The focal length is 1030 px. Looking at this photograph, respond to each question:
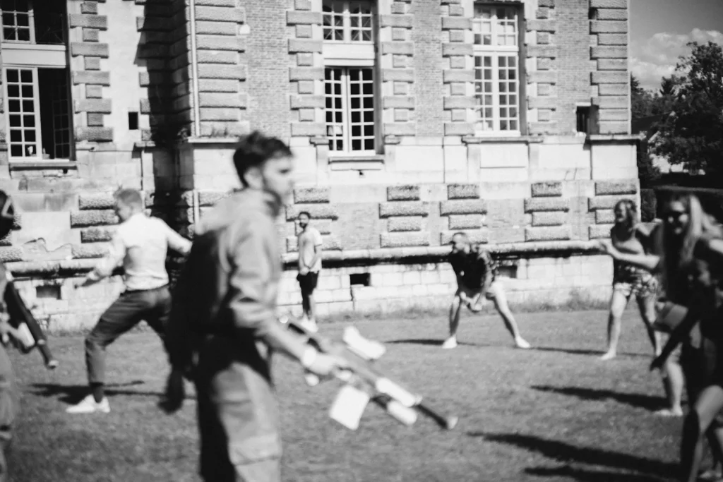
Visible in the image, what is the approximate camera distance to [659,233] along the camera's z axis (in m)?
7.59

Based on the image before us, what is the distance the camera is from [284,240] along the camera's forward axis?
20.0m

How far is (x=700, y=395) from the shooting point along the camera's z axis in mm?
6363

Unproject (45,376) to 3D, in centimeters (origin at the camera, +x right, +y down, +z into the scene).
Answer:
(-403, 173, 1309)

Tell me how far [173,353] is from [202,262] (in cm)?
57

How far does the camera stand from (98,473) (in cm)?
798

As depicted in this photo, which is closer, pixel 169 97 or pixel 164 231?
pixel 164 231

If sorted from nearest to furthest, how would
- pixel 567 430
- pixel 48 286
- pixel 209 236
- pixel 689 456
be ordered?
pixel 209 236, pixel 689 456, pixel 567 430, pixel 48 286

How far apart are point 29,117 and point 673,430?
1523cm

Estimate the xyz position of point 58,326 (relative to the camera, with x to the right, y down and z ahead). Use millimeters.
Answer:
(-5543, 1565, 18797)

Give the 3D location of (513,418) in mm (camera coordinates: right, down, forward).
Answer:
(1441, 1679, 9719)

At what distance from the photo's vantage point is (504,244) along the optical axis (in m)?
21.5

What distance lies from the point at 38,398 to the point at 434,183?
450 inches

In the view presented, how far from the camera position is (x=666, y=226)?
7410 millimetres

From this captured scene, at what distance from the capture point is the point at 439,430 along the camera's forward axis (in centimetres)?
925

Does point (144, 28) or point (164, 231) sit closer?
point (164, 231)

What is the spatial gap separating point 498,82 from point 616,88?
103 inches

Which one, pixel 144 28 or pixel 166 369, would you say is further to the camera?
pixel 144 28

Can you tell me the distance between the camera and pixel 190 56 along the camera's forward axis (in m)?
19.3

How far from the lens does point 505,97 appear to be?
73.4ft

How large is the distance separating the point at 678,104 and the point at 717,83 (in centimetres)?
398

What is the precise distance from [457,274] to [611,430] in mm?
5957

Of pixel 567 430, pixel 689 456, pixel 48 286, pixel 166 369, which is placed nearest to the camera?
pixel 689 456
